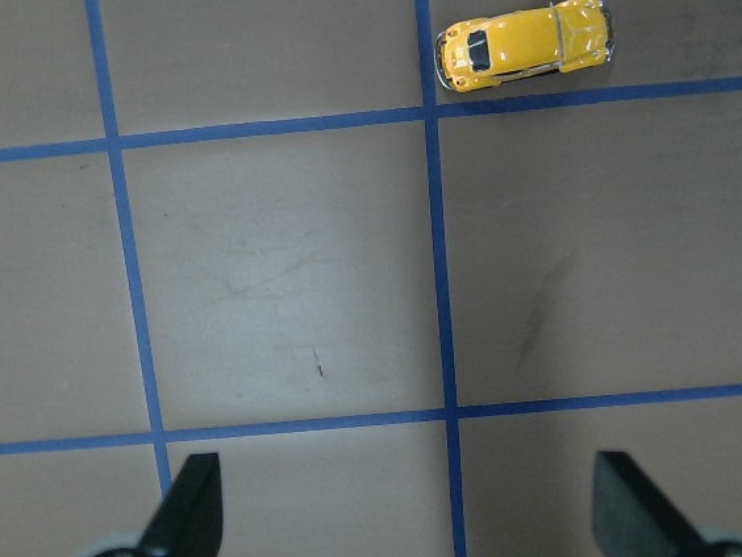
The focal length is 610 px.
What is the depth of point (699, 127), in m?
0.455
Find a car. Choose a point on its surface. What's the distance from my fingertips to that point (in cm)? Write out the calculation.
Where the fingertips would meet: pixel (410, 463), depth ~ 16.0 cm
Car: pixel (563, 37), depth ~ 41.4 cm
Ahead = object depth - fingertip depth = 41.4 - 16.0 = 25.4 cm
Right of the fingertips ~ 12.3 cm
Down from the fingertips ~ -19.7 cm
Total distance = sqrt(ahead**2 + right**2 + down**2) = sqrt(25.4**2 + 12.3**2 + (-19.7)**2) = 34.4 cm
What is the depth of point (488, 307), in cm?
48.2
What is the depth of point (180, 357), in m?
0.493
